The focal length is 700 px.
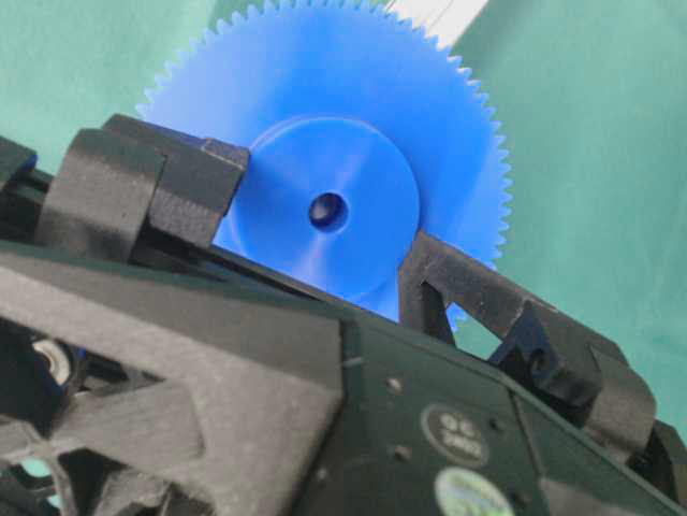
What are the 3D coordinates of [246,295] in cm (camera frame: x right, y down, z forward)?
(-1.4, 0.4, 10.5)

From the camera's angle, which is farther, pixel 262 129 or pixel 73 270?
pixel 262 129

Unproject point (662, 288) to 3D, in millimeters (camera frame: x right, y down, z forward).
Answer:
(148, 10, 320)

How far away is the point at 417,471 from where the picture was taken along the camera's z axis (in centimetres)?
8.2

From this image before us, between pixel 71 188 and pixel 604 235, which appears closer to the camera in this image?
pixel 71 188

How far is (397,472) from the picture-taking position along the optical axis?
81mm

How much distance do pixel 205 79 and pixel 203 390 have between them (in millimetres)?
107

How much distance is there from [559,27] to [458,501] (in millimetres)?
259

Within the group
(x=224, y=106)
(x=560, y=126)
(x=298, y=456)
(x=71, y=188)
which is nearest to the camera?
(x=298, y=456)

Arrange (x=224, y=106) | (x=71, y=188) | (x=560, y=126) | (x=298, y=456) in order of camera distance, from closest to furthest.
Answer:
(x=298, y=456) → (x=71, y=188) → (x=224, y=106) → (x=560, y=126)

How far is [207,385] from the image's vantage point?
9.0 centimetres

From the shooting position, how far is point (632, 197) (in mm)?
309

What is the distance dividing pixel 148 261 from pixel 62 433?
0.041 m

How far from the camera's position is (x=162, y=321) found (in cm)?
9.1

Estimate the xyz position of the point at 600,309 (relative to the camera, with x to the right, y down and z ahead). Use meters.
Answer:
(0.118, 0.019, 0.314)

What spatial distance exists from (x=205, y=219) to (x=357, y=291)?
0.222ft

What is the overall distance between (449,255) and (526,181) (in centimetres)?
13.9

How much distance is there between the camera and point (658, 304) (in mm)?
320

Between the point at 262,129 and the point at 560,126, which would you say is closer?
the point at 262,129

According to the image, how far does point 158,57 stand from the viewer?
26.2 centimetres

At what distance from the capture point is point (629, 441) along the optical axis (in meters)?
0.131

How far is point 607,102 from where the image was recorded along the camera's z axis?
11.83 inches

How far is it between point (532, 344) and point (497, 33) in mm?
184
